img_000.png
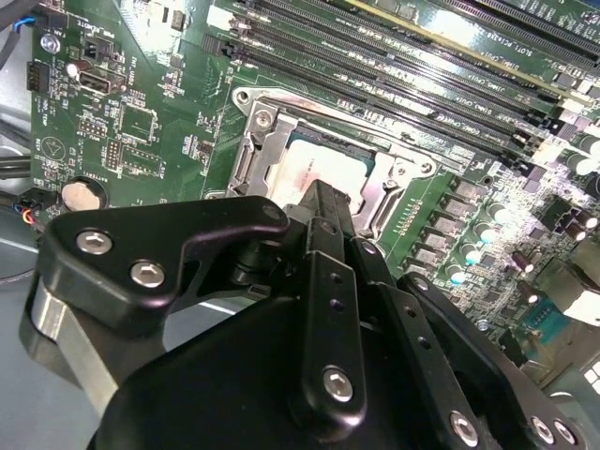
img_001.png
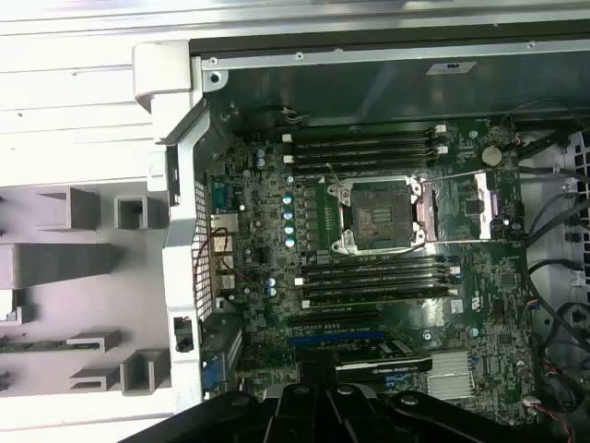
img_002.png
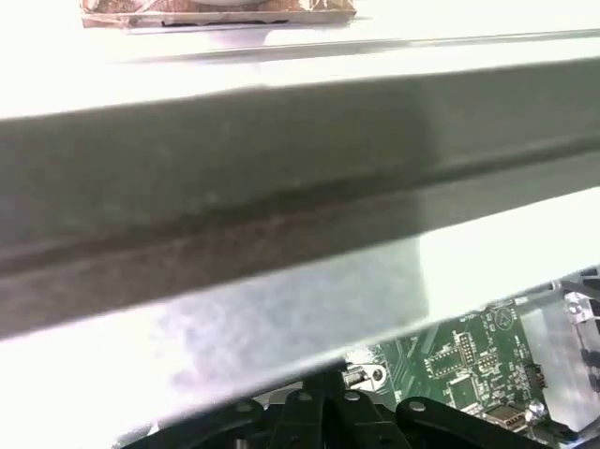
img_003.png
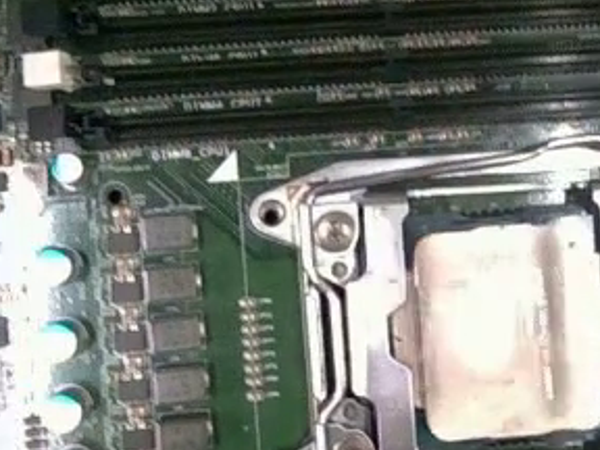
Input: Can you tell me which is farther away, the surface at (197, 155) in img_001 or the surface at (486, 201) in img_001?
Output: The surface at (486, 201) in img_001.
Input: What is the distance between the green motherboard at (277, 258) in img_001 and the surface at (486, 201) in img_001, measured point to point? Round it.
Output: 19 cm.
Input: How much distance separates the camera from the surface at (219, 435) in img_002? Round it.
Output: 8 cm.
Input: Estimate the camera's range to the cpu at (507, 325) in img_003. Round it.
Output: 17 cm.
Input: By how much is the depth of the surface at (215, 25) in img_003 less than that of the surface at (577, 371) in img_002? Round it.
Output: 6 cm.
